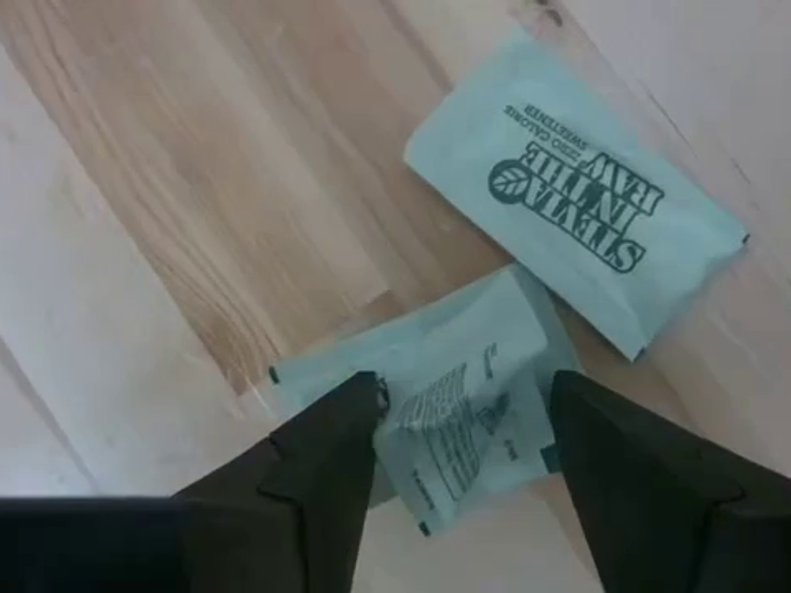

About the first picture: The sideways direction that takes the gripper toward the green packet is right.
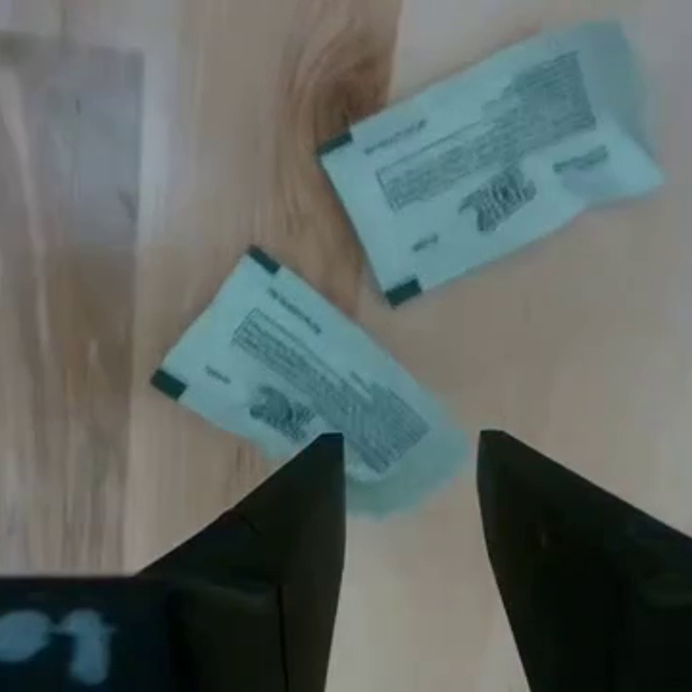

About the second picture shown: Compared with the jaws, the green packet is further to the right in the image.
